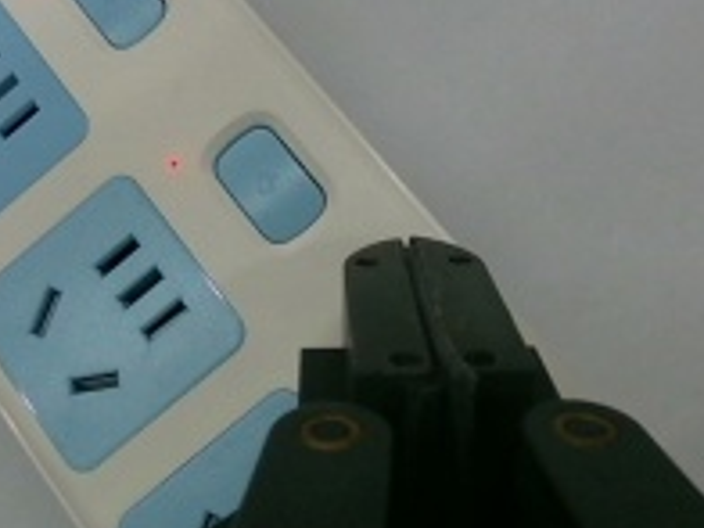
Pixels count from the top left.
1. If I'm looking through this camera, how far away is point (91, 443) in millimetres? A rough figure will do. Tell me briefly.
About 116 mm.
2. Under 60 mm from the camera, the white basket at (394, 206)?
No white basket in view, so I can't say.
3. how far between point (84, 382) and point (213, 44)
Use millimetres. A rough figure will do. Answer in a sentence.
I'd say 56 mm.
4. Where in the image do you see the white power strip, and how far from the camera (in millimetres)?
(102, 213), 121 mm
